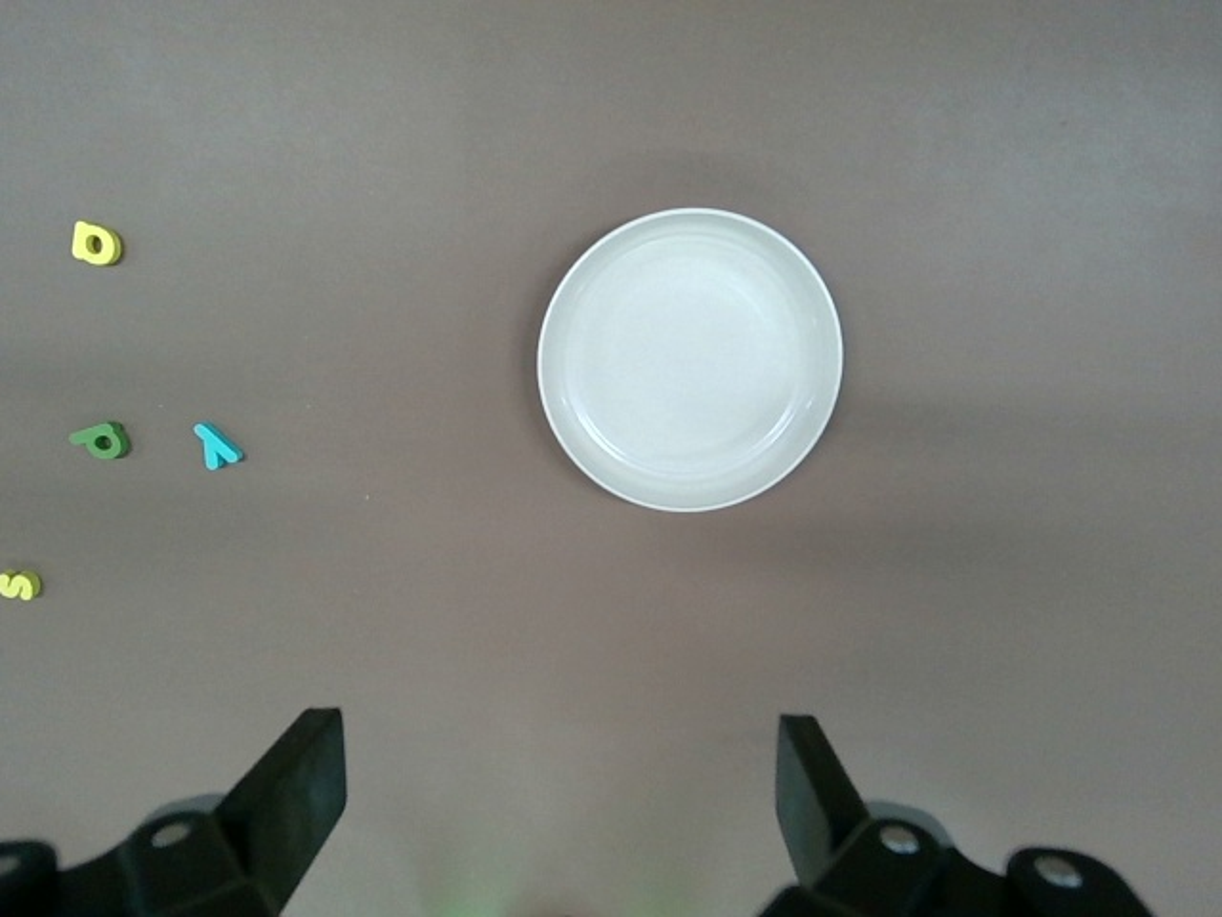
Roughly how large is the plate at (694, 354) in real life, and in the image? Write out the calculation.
True size ≈ 19.8 cm
Edge pixels: (689, 209), (689, 511)
Size in pixels = 511 - 209 = 302 px
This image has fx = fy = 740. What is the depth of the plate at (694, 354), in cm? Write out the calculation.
Distance from the camera = focal length × true size / size in pixels = 740 × 19.8 / 302 = 48.5 cm
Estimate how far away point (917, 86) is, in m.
0.454
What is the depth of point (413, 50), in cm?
44.5
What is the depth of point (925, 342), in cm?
49.8
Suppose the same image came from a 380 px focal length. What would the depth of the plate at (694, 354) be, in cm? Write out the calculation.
Distance from the camera = focal length × true size / size in pixels = 380 × 19.8 / 302 = 24.9 cm
